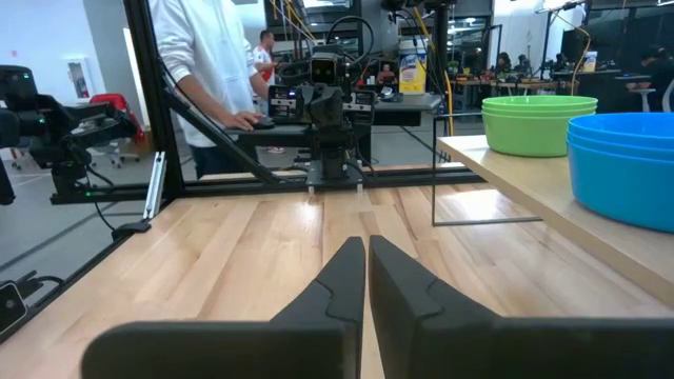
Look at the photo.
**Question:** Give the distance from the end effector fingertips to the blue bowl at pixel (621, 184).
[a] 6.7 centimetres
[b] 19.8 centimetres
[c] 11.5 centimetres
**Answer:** [b]

